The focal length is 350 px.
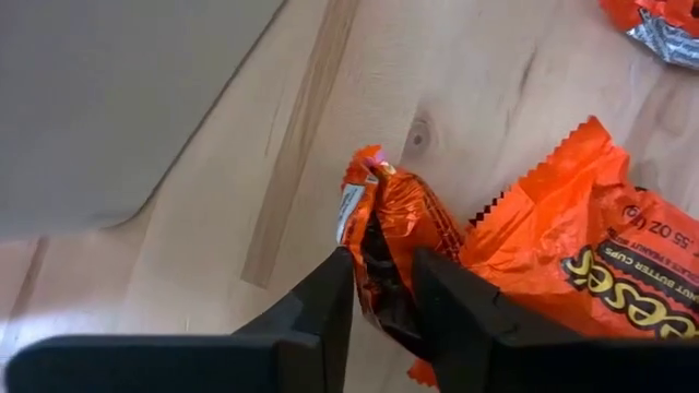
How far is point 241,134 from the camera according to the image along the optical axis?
0.135 m

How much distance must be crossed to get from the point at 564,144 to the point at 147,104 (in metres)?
0.122

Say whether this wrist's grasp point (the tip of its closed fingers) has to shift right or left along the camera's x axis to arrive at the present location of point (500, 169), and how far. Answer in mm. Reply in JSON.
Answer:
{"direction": "right", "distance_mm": 39}

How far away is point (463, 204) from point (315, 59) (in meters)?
0.075

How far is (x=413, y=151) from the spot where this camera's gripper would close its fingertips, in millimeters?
39

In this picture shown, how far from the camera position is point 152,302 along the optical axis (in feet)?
0.450

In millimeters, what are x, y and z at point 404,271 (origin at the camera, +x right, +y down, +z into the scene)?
(15, 20, 99)

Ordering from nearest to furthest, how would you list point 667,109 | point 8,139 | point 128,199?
point 8,139 → point 667,109 → point 128,199

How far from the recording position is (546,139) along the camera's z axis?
114mm

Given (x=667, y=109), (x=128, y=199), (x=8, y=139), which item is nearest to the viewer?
(x=8, y=139)

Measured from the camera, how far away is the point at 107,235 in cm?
14.3

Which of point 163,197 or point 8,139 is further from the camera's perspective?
point 163,197

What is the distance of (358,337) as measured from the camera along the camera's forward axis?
0.398ft

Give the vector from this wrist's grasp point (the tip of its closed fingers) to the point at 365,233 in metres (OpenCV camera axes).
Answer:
(-0.006, -0.010, -0.008)

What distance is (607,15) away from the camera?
0.368 feet

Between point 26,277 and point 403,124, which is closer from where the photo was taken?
point 403,124

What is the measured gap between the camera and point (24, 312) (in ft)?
0.486

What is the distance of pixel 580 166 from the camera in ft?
0.303

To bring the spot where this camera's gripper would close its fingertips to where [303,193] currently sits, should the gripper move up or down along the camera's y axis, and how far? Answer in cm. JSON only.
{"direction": "up", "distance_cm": 2.1}

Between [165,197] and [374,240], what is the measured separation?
0.089 metres

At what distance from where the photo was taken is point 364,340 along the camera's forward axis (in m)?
0.121

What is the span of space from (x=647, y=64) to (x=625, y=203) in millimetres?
51

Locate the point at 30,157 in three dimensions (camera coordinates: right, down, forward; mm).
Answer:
(-79, -10, 86)

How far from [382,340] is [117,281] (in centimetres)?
10.8

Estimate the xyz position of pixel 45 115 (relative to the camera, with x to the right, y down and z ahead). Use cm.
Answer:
(-7.2, -2.0, 8.2)

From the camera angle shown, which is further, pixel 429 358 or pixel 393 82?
pixel 393 82

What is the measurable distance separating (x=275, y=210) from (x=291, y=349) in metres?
0.094
